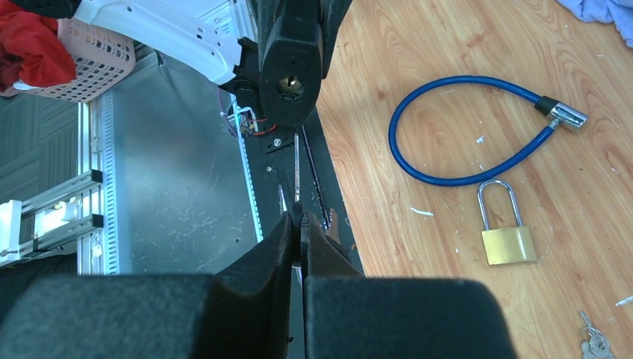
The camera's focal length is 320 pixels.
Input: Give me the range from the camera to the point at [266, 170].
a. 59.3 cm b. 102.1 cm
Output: a
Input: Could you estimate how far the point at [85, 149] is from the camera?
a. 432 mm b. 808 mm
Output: b
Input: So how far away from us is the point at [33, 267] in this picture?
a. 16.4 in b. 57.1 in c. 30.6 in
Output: c
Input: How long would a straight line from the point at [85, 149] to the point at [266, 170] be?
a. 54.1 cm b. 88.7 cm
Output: a
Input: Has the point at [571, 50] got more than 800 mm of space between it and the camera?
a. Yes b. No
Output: b
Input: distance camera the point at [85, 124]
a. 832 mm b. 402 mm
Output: a
